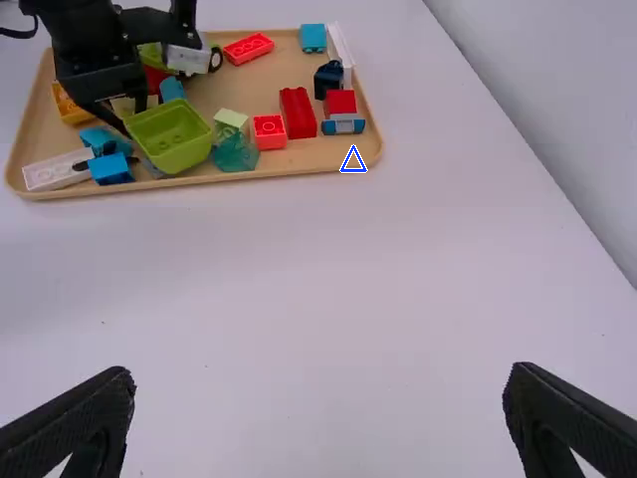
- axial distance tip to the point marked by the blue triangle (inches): 14.0
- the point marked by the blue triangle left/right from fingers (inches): right 1.4
